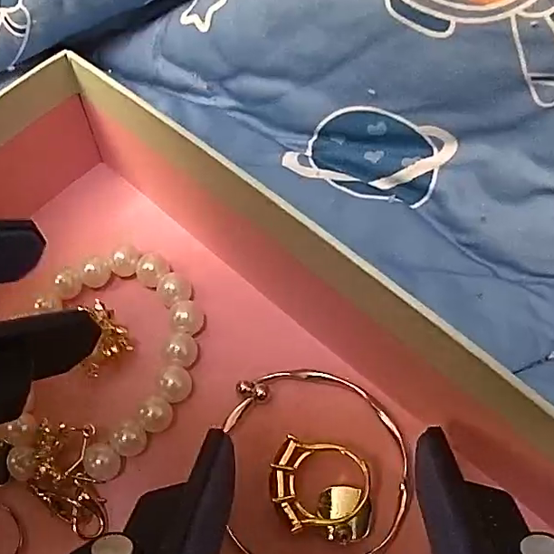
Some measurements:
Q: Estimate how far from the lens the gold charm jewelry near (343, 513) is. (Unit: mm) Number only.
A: 128
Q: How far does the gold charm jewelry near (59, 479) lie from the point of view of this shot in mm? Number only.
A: 126
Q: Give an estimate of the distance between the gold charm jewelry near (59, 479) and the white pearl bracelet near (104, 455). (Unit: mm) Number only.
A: 14
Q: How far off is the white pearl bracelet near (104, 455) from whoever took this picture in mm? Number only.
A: 129
